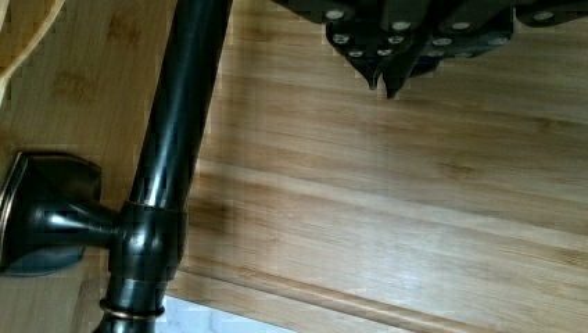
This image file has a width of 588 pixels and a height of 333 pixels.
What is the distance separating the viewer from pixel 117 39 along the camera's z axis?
0.209 metres

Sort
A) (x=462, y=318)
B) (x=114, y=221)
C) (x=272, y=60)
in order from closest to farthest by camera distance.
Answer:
(x=114, y=221), (x=462, y=318), (x=272, y=60)

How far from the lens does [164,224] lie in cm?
16.8

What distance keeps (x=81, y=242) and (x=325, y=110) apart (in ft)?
0.435

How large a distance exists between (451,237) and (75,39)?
195mm

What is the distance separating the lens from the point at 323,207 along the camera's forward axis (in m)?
0.227

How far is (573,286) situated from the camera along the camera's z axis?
7.71 inches

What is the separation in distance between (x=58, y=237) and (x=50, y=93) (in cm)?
5.9

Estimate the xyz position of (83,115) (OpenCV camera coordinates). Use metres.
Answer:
(-0.099, -0.021, 0.197)

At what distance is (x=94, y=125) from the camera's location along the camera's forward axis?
20.5 centimetres

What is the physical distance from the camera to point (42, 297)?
193 mm

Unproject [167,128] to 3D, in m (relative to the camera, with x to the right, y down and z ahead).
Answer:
(-0.054, -0.014, 0.173)

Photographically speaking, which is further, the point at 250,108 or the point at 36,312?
the point at 250,108

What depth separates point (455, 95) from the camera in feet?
0.715

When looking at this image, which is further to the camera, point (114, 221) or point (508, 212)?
point (508, 212)

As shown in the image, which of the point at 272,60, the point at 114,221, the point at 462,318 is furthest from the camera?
the point at 272,60

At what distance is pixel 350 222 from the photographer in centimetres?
22.3

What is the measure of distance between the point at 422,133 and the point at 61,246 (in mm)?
173

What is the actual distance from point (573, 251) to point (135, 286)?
19.2 centimetres

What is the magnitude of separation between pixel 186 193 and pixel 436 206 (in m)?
0.121

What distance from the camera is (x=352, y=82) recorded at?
0.757 feet

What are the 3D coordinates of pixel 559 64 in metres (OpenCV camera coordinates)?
(0.126, -0.047, 0.208)

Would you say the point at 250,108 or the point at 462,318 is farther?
the point at 250,108
